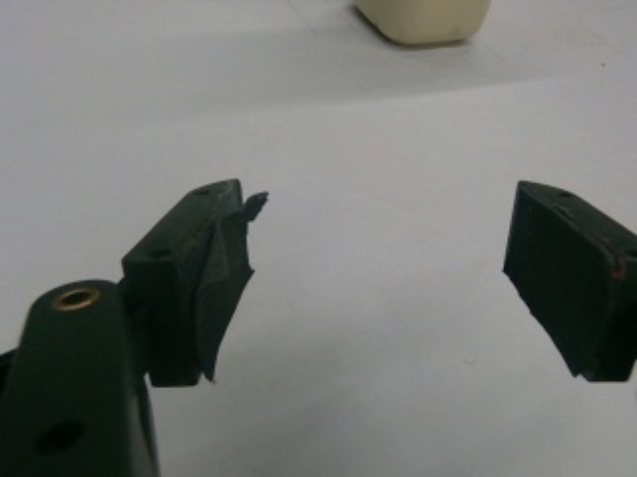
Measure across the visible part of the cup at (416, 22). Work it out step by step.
True size ≈ 7.9 cm
Opposite edges: (369, 22), (482, 22)
Size in the image = 482 − 369 = 113 px
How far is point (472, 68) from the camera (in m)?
0.29
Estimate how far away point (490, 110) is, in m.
0.26
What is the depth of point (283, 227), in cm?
17.5
